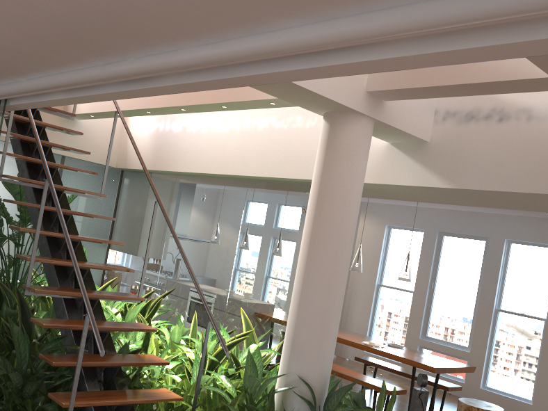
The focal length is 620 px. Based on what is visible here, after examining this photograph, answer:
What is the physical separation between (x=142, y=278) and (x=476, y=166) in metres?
2.35

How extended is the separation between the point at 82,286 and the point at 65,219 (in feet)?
4.61

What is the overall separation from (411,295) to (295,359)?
637 cm

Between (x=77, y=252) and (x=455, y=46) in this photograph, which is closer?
(x=455, y=46)

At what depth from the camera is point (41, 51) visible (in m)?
2.68

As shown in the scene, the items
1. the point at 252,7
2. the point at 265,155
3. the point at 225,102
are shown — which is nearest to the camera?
the point at 252,7

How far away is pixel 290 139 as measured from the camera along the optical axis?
530 cm

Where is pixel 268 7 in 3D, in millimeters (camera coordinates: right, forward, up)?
(-17, 1741, 552)

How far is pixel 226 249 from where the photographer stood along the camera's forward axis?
5893 millimetres

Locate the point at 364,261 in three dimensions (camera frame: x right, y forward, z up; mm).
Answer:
(1532, 10424, -942)

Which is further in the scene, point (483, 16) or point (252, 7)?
point (252, 7)

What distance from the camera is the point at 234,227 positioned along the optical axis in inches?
231

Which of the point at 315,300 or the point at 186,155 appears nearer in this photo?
the point at 315,300

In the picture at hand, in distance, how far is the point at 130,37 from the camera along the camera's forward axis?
225cm

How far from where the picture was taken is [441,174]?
4.19 metres

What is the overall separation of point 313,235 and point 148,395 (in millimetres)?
1377

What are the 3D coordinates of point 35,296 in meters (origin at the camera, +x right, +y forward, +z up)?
(-2.16, 5.50, -0.82)

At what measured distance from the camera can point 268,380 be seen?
12.0 feet

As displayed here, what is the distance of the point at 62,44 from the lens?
2.51 metres

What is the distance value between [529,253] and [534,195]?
17.1 feet

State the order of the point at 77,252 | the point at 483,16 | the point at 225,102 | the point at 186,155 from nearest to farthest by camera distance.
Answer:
1. the point at 483,16
2. the point at 77,252
3. the point at 225,102
4. the point at 186,155

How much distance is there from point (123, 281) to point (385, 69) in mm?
5815

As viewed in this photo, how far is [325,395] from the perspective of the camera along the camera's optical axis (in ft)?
12.4
